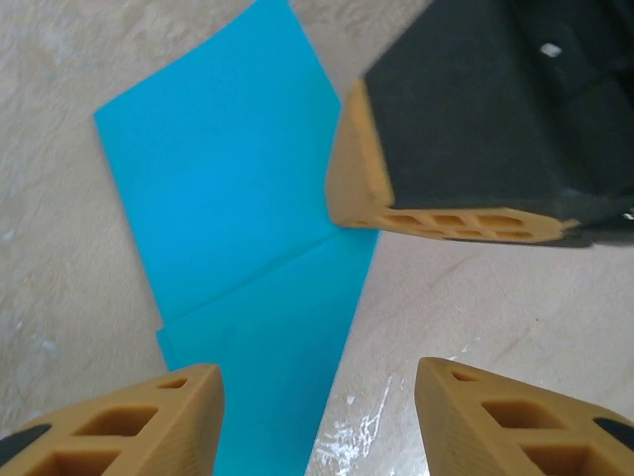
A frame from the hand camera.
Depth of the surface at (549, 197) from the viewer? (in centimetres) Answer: roughly 6.7 cm
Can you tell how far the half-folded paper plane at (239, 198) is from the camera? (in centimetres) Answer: roughly 15.6 cm
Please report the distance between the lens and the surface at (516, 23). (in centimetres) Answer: roughly 8.0 cm
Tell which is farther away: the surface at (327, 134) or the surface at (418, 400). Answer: the surface at (327, 134)
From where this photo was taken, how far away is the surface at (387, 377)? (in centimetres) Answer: roughly 16.5 cm
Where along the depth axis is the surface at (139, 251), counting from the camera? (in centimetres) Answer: roughly 16.2 cm
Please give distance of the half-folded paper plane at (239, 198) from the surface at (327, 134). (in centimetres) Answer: roughly 4.3 cm
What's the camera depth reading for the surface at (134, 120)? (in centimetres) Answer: roughly 17.3 cm
